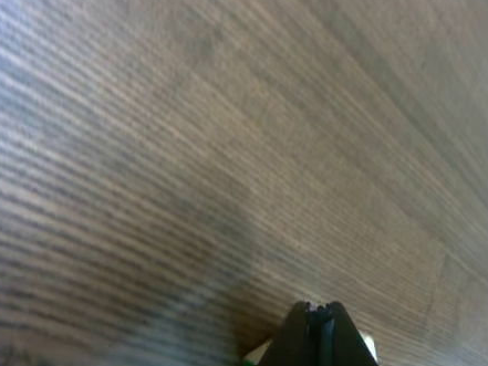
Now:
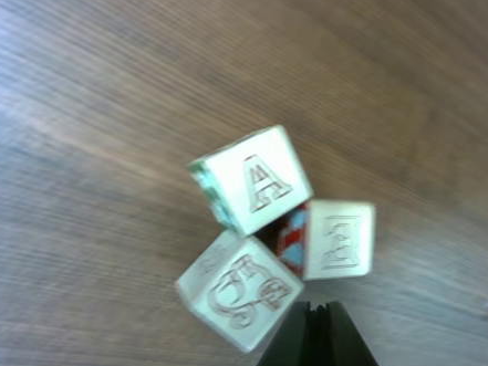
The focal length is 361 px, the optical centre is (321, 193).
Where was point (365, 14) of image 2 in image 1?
[406, 170]
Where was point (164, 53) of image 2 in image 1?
[226, 233]
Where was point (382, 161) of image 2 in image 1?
[407, 319]
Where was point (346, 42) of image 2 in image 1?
[390, 199]
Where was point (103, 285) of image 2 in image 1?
out of view
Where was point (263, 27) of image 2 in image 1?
[325, 191]
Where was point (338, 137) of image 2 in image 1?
[375, 302]
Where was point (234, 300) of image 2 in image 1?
out of view
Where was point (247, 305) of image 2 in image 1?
out of view
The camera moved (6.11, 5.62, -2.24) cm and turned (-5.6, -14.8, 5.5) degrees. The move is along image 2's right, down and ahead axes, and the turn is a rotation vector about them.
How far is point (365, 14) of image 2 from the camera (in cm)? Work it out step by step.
Match in image 1: (406, 170)
Lens distortion: small
Without the rotation = (406, 170) rotated by (5.6, 14.8, -5.5) degrees = (510, 116)
Disparity in x = 510 - 365 = 145 px
Pixels from centre = 510 - 321 = 189 px
Depth = (focal length * move right - pixels from centre * move ahead) / disparity = (361 * 6.11 - 189 * (-2.24)) / 145 = (2205.71 - (-423.36)) / 145 = 2629.07 / 145 = 18.1 cm
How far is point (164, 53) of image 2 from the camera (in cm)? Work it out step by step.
Match in image 1: (226, 233)
Lens distortion: small
Without the rotation = (226, 233) rotated by (5.6, 14.8, -5.5) degrees = (324, 201)
Disparity in x = 324 - 164 = 160 px
Pixels from centre = 324 - 321 = 3 px
Depth = (focal length * move right - pixels from centre * move ahead) / disparity = (361 * 6.11 - 3 * (-2.24)) / 160 = (2205.71 - (-6.72)) / 160 = 2212.43 / 160 = 13.8 cm
